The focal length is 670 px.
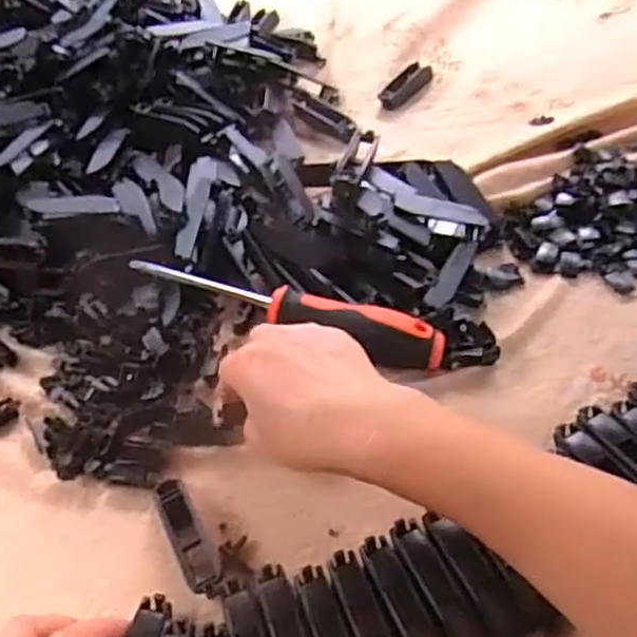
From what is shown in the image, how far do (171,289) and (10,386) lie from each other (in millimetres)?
117

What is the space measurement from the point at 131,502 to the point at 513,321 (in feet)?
0.845

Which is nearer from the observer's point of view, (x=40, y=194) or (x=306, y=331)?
(x=306, y=331)

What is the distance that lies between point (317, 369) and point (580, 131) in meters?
0.342

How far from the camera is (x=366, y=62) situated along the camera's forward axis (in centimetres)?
62.6

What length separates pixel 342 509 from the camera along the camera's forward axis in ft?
1.214

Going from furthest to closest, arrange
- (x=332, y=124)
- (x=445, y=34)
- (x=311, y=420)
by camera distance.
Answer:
(x=445, y=34)
(x=332, y=124)
(x=311, y=420)

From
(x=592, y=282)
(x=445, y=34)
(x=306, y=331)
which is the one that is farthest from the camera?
(x=445, y=34)

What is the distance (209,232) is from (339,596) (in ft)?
0.809

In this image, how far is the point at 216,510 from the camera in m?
0.374

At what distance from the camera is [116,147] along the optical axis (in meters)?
0.537

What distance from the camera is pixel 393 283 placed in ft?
1.434

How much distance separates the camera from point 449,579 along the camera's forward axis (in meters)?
0.327

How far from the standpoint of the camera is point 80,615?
1.132ft

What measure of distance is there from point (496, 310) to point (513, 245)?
58 millimetres

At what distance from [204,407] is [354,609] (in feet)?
0.474

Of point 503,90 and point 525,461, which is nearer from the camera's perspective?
point 525,461

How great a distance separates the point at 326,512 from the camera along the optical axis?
1.216 ft

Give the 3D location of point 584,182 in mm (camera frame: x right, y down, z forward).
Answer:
(195, -99, 489)

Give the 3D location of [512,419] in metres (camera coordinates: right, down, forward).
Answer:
(0.114, 0.059, 0.396)

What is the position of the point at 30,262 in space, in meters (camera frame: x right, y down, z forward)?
(-0.195, -0.038, 0.455)

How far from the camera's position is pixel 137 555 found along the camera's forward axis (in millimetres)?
361

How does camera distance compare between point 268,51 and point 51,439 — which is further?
point 268,51
